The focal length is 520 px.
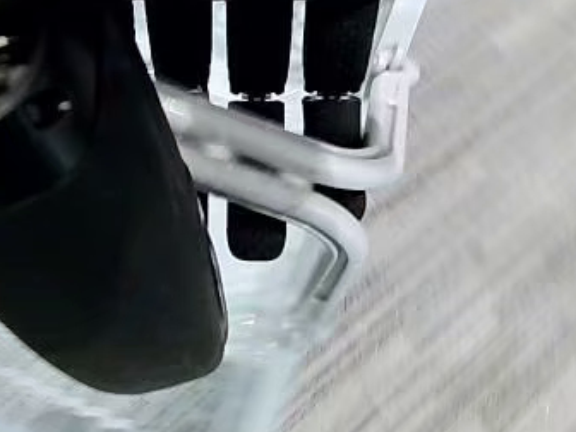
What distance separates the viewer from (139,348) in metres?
0.076

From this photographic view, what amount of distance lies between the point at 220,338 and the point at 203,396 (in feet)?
1.712

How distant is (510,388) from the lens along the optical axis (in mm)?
632

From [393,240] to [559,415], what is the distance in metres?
0.251

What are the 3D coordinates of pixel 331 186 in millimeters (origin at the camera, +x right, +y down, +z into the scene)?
(9, -7, 116)

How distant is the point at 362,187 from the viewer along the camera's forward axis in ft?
0.391

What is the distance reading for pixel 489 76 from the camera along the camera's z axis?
736 millimetres

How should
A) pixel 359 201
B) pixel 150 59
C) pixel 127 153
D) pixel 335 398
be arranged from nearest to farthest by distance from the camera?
pixel 127 153
pixel 150 59
pixel 359 201
pixel 335 398

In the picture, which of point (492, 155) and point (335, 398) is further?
point (492, 155)

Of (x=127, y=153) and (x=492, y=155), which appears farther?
(x=492, y=155)

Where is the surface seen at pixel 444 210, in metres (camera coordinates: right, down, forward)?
(0.192, -0.010, 0.675)

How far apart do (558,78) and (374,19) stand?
756mm

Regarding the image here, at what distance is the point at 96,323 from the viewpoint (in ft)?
0.224

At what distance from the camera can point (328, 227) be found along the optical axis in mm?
121

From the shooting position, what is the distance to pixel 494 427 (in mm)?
618

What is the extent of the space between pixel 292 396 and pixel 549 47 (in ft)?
1.948

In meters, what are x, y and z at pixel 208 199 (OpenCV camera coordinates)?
(-0.018, -0.004, 0.115)

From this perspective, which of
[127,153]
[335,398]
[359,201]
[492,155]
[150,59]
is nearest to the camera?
[127,153]

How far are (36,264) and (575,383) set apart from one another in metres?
0.703

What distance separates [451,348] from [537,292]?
0.129 m

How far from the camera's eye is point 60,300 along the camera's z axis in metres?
0.063

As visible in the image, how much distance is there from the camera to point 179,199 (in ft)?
0.224
